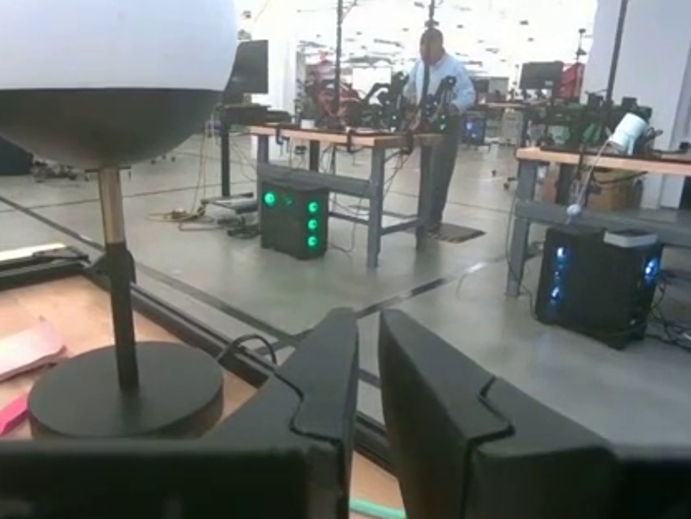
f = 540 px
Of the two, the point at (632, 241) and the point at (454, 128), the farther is the point at (454, 128).
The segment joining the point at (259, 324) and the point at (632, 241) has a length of 6.1 feet.
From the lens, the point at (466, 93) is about 12.6 feet away.
